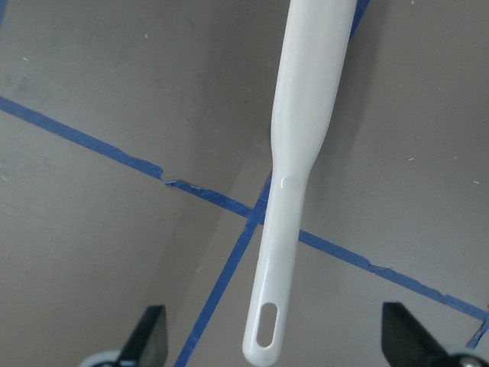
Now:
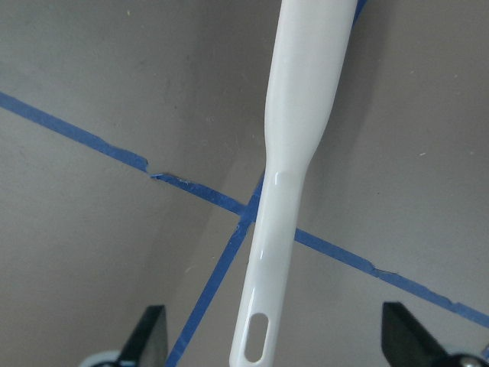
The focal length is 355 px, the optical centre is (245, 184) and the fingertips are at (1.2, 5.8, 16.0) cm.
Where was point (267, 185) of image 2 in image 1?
[274, 189]
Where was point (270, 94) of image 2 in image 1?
[277, 104]
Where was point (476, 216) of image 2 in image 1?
[461, 215]
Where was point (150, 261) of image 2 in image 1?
[163, 262]
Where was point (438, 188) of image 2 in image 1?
[426, 190]
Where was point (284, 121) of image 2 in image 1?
[289, 131]
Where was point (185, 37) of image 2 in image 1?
[196, 56]
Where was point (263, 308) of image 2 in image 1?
[272, 298]
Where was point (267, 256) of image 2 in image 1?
[275, 252]
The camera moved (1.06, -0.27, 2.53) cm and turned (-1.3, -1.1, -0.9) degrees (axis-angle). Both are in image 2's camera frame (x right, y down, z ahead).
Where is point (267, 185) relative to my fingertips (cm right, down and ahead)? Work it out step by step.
In image 1: (274, 189)
Lens distortion: small
With the camera's turn undone = (274, 189) rotated by (1.3, 1.1, 0.9) degrees = (281, 181)
Disparity in x = 281 - 267 = 14 px
Pixels from centre = 281 - 245 = 36 px
Depth = (focal length · move right - pixels from centre · move ahead) / disparity = (355 · 1.06 - 36 · 2.53) / 14 = (376.3 - 91.08) / 14 = 285.22 / 14 = 20.4 cm
Right of the camera = (x - centre x) · depth / focal length = (267 - 245) · 20.4 / 355 = 1.3 cm
Down from the camera = (y - centre y) · depth / focal length = (185 - 184) · 20.4 / 355 = 0.1 cm
Offset = (right, down, depth) - fingertips = (1.3, 0.1, 20.4) - (1.2, 5.8, 16.0) = (0.1, -5.7, 4.4) cm
Would closing now pinch that exact spot? no
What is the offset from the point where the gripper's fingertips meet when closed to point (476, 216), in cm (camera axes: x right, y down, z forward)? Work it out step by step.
In image 1: (461, 215)
Lens distortion: small
With the camera's turn undone = (461, 215) rotated by (1.3, 1.1, 0.9) degrees = (470, 211)
Disparity in x = 470 - 476 = -6 px, too small to triangulate
Estimated depth ≈ 26.8 cm
Right of the camera = (x - centre x) · depth / focal length = (476 - 245) · 26.8 / 355 = 17.4 cm
Down from the camera = (y - centre y) · depth / focal length = (216 - 184) · 26.8 / 355 = 2.4 cm
Offset = (right, down, depth) - fingertips = (17.4, 2.4, 26.8) - (1.2, 5.8, 16.0) = (16.2, -3.4, 10.8) cm
Would closing now pinch that exact spot? no
